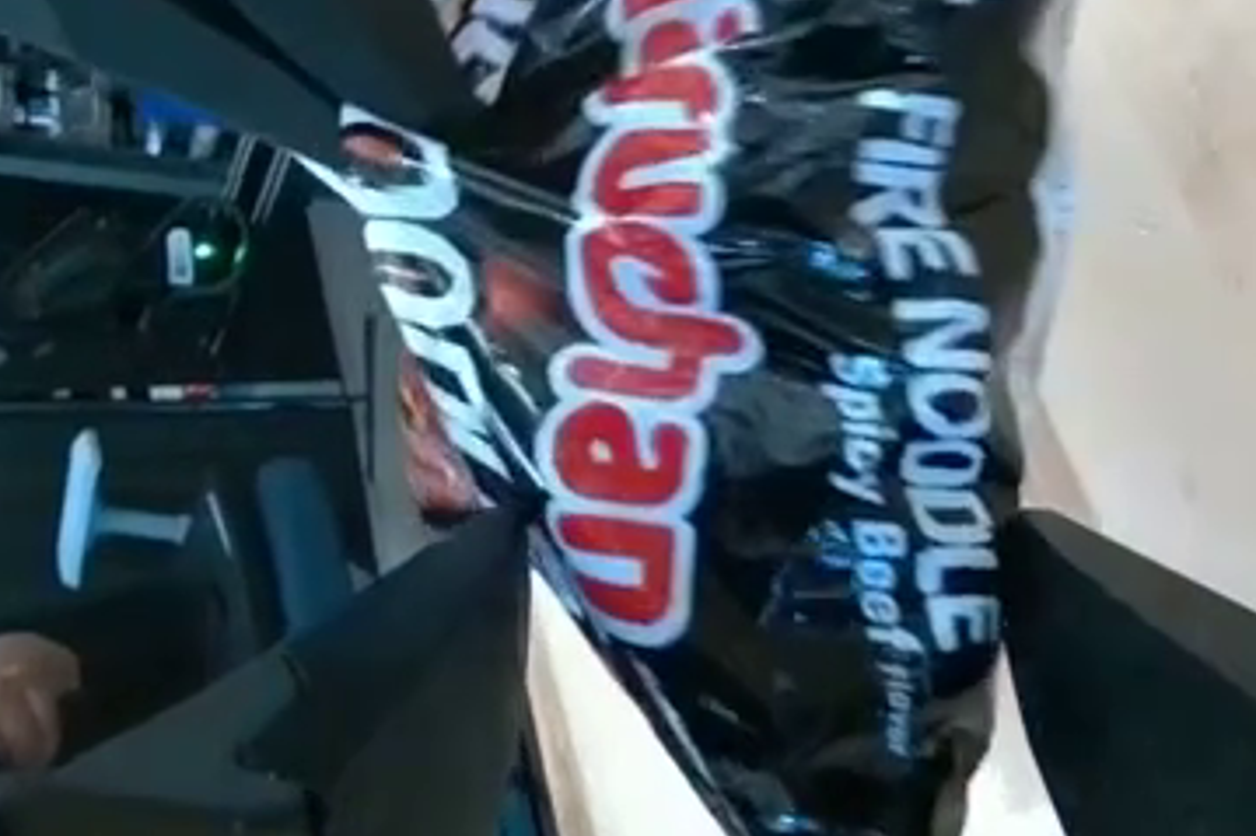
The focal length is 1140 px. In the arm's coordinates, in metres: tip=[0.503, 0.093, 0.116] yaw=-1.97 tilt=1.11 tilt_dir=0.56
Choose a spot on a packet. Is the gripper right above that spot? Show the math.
Packet: pixel (704, 257)
Going straight down, the gripper lands at: (777, 559)
Offset right in the picture ≈ 0.011 m (measured parallel to the ground, though from here the point appears left of the landing spot)
Offset up in the picture ≈ 0.026 m
Picture right, in the arm's axes = (cos(yaw), sin(yaw)) = (cos(-1.97), sin(-1.97)) = (-0.389, -0.921)
Picture up, in the arm's axes = (-sin(yaw), cos(yaw)) = (0.921, -0.389)
Move = offset right * picture right + offset up * picture up = 0.011 * (-0.389, -0.921) + 0.026 * (0.921, -0.389) = (0.020, -0.020) m
Target = tip + move = (0.503, 0.093) + (0.020, -0.020) = (0.523, 0.073) m
Length of the move = sqrt(0.020^2 + (-0.020)^2) = 0.028 m
Lined up (within 0.02 m)? 0.028 >= 0.02, so no
